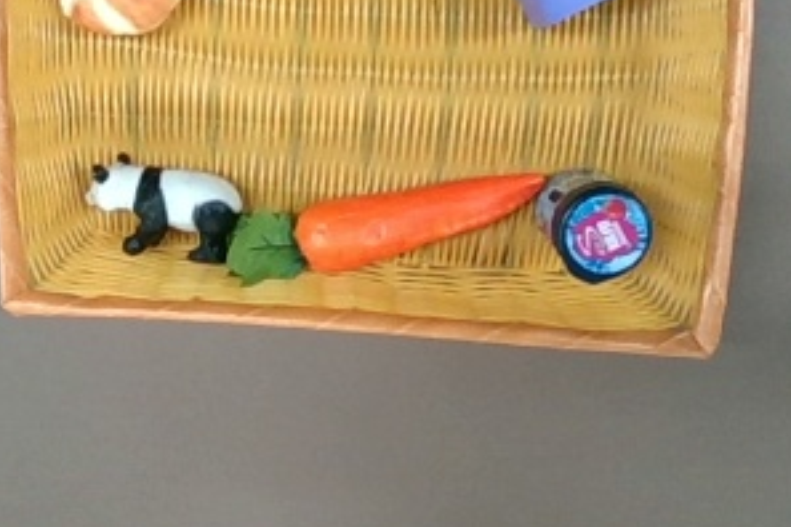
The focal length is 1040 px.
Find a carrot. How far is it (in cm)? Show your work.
Location: (342, 235)
Edge pixels: (230, 253), (525, 204)
Size in pixels = sqrt((525 - 230)^2 + (253 - 204)^2) = 299 px
Physical size: about 17.0 cm
Depth = focal length * physical size / size in pixels = 1040 * 17.0 / 299 = 59.1 cm
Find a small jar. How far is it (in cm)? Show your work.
Location: (597, 222)
Edge pixels: (558, 243), (636, 196)
Size in pixels = sqrt((636 - 558)^2 + (243 - 196)^2) = 91 px
Physical size: about 4.5 cm
Depth = focal length * physical size / size in pixels = 1040 * 4.5 / 91 = 51.4 cm
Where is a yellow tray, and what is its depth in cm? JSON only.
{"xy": [355, 49], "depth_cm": 60.2}
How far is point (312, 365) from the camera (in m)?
0.635
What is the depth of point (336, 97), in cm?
60.7
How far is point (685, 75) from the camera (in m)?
0.561
